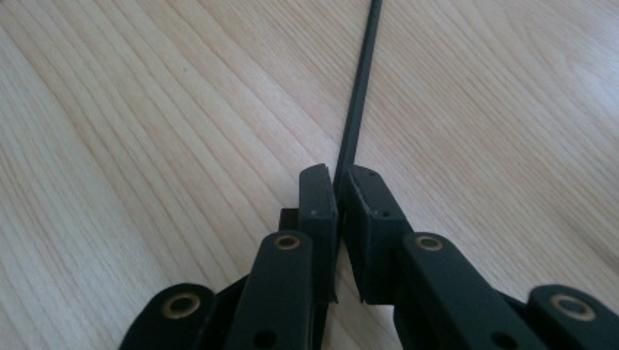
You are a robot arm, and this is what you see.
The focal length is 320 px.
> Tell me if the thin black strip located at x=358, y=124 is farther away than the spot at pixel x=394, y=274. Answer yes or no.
Yes.
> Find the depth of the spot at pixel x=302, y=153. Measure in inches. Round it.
Roughly 5in from the viewpoint.
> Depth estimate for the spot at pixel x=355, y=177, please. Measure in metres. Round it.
Its depth is about 0.09m.
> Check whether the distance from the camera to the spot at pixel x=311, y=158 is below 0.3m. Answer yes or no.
Yes.
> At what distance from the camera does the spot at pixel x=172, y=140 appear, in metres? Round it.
0.12m.
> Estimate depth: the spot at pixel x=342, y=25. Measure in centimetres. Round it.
14cm from the camera.
